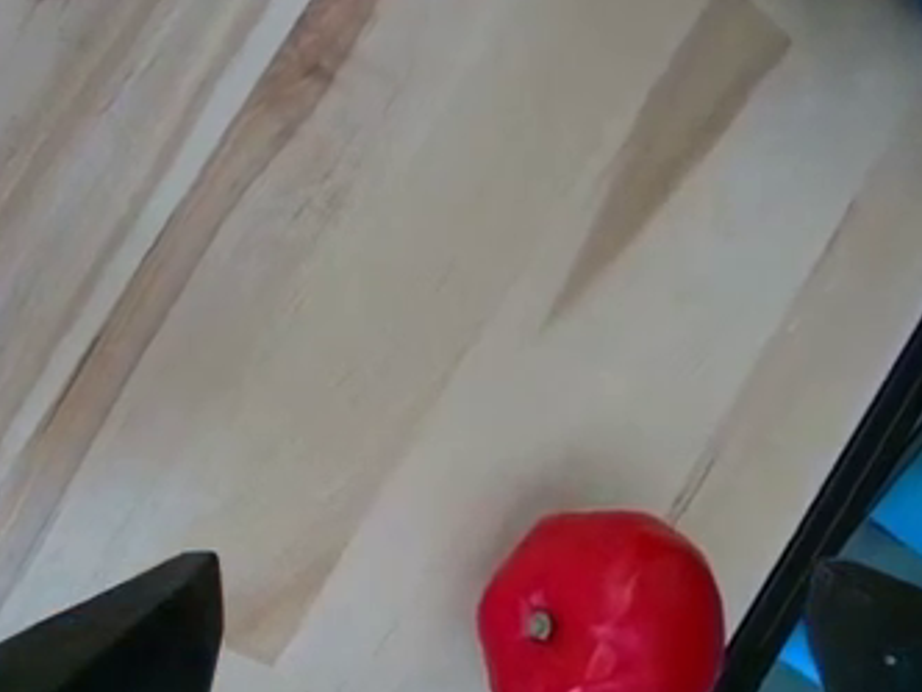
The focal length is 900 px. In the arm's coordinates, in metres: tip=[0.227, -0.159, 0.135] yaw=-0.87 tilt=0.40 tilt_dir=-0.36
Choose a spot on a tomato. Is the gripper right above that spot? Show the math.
Tomato: at (601, 629)
Going straight down, the gripper lands at: (298, 432)
Gap right in the image ≈ 0.063 m
Gap up in the image ≈ -0.046 m
Image right, in the arm's axes = (cos(yaw), sin(yaw)) = (cos(-0.87), sin(-0.87)) = (0.645, -0.764)
Image up, in the arm's axes = (-sin(yaw), cos(yaw)) = (0.764, 0.645)
Move = gap right × image right + gap up × image up = 0.063 × (0.645, -0.764) + (-0.046) × (0.764, 0.645) = (0.005, -0.078) m
New position = tip + move = (0.227, -0.159) + (0.005, -0.078) = (0.232, -0.237) m
Distance to move = √(0.005² + (-0.078)²) = 0.078 m
Lined up (within 0.02 m)? 0.078 ≥ 0.02, so no
